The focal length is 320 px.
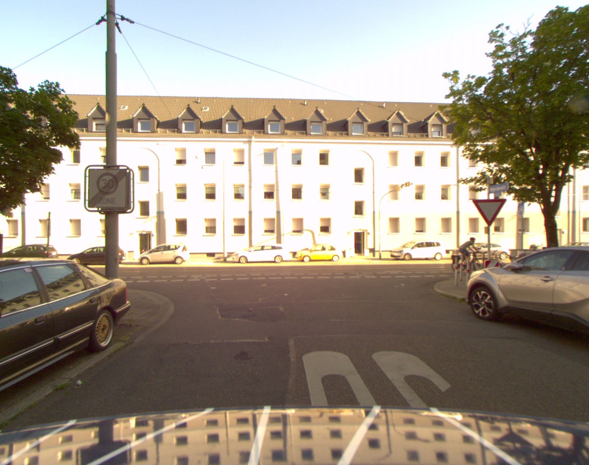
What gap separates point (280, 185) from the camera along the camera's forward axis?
95.8ft

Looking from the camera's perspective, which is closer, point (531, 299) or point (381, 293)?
point (531, 299)

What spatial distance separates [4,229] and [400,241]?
34532 mm

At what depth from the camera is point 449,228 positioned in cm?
3195

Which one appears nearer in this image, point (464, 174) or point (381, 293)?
point (381, 293)

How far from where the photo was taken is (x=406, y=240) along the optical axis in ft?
101

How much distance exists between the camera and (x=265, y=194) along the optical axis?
3366 cm

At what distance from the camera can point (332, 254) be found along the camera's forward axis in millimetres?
26165

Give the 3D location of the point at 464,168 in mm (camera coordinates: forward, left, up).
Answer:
(31979, -15572, 5906)

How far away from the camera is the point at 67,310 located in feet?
12.5

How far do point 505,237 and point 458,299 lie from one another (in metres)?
27.7

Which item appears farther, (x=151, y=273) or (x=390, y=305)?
(x=151, y=273)

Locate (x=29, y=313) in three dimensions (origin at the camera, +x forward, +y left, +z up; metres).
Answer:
(3.30, 2.94, -0.89)

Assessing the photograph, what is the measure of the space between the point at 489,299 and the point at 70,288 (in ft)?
24.9

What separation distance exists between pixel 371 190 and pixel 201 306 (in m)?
24.7

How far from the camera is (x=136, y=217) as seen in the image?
2709 cm

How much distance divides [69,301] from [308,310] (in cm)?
505

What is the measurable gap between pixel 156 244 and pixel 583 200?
40.5 metres

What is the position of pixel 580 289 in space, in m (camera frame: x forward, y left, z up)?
(4.95, -4.02, -0.83)

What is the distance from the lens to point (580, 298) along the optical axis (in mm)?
4891

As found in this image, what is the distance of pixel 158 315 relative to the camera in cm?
746

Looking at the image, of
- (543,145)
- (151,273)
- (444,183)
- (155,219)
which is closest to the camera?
(543,145)

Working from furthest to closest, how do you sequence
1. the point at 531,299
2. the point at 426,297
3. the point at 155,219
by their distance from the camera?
1. the point at 155,219
2. the point at 426,297
3. the point at 531,299
